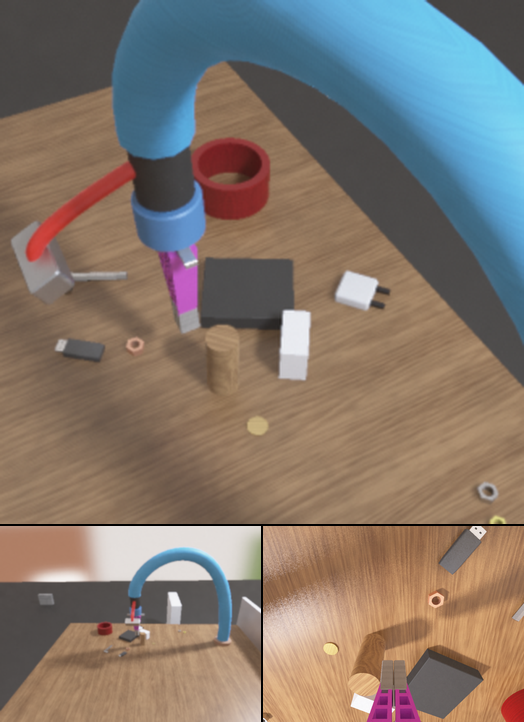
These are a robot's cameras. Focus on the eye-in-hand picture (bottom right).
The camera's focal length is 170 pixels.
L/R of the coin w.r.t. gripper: left
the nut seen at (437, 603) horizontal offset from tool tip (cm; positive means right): +5.1
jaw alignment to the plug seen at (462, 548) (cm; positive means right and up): +6.7, +9.8
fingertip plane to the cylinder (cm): 1.2
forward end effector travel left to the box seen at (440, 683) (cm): 5.4
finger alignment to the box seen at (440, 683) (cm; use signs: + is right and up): +6.6, -7.2
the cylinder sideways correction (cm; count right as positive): -2.5
